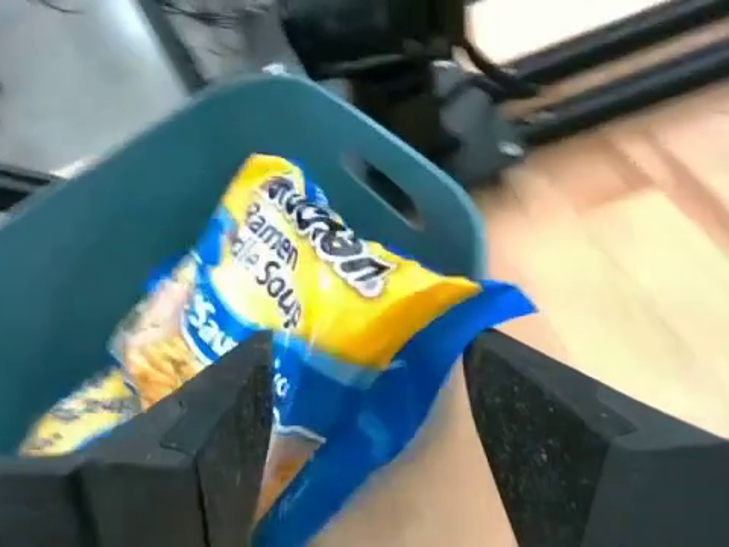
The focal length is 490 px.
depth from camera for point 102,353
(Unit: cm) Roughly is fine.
~28 centimeters
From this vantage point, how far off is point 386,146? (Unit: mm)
~204 millimeters
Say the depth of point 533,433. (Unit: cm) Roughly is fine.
~8 centimeters
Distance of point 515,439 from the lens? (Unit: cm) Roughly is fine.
~8 centimeters
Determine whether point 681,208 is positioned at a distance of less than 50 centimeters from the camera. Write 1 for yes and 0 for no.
1
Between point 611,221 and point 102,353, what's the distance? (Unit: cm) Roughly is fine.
~31 centimeters
